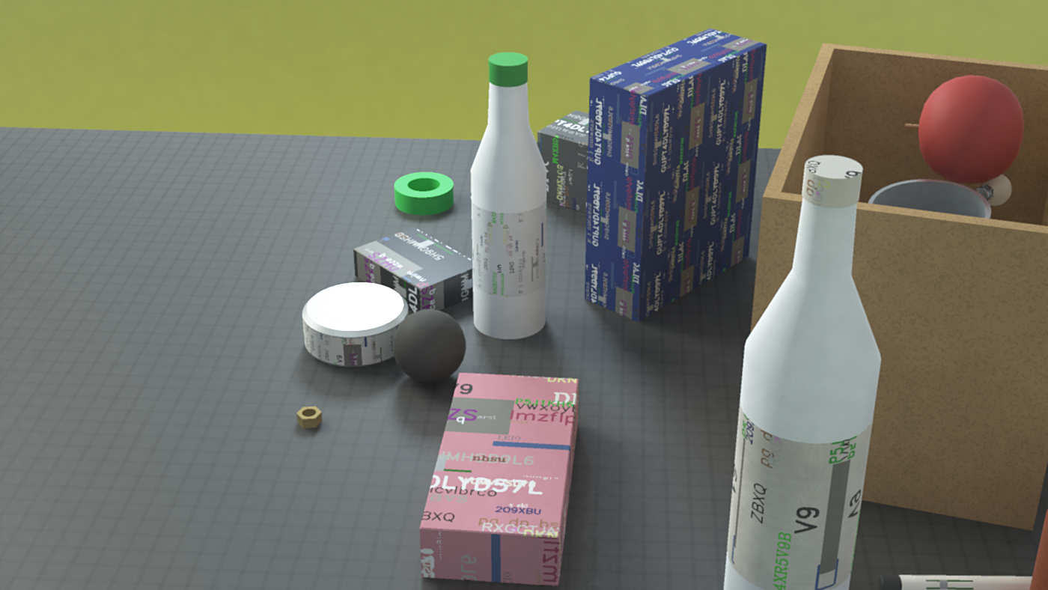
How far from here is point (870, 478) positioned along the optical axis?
1.00 m

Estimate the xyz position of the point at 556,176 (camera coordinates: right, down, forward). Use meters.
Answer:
(0.031, -0.114, 1.407)

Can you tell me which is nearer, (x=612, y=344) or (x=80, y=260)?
(x=612, y=344)

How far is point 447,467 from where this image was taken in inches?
38.51

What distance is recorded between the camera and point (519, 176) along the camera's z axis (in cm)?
113.4

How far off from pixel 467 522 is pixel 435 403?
204 mm

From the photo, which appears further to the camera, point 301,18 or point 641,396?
point 301,18

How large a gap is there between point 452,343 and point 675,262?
8.97 inches

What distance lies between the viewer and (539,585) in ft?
3.07

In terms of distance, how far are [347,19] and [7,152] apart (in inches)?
124.08

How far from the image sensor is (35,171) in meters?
1.49

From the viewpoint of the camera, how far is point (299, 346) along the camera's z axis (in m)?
1.19

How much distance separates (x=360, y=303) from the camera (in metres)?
1.18

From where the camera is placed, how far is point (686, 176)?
3.949 ft

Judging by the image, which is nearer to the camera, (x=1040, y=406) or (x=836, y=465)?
(x=836, y=465)

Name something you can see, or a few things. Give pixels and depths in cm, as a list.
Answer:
- box (671,170): 118.5 cm

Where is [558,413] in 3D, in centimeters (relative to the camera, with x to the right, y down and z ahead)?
(2.4, 8.4, 103.4)

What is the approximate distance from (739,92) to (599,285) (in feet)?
0.66
